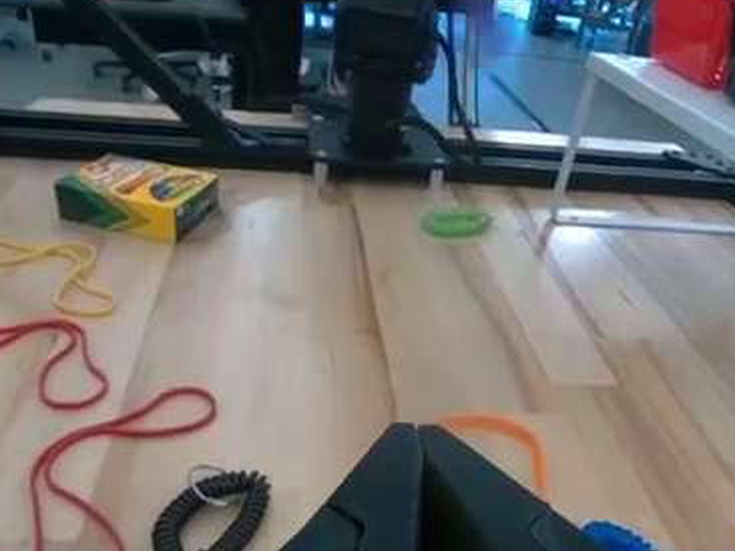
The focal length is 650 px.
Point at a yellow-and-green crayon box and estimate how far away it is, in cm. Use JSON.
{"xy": [149, 200], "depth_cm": 46.2}
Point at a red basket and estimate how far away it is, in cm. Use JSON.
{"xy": [683, 49], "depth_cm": 43.9}
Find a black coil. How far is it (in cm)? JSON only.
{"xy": [233, 483], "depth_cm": 27.5}
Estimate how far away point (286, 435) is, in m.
0.316
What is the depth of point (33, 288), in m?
0.402
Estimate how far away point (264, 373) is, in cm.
35.5
